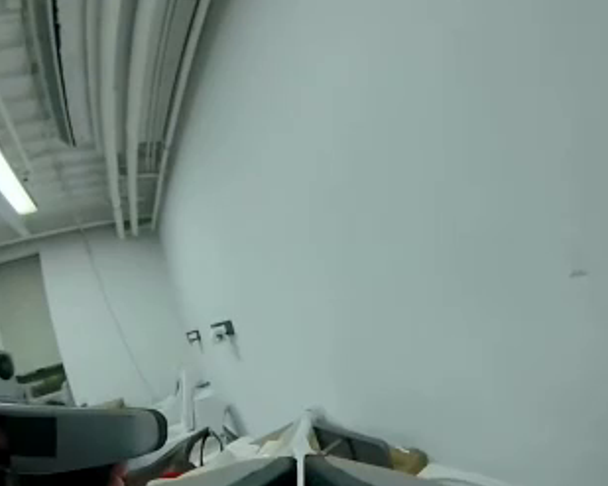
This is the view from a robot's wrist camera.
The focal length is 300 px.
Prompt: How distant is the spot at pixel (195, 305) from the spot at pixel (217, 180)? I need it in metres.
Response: They're about 1.30 meters apart.

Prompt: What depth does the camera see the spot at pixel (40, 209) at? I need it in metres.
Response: About 2.72 meters.

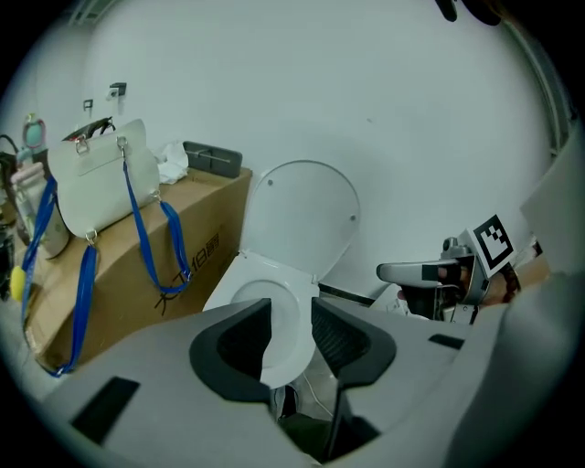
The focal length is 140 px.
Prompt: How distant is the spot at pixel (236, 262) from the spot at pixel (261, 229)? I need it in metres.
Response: They're about 0.16 meters apart.

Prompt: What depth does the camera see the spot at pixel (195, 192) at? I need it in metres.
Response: About 0.35 meters.

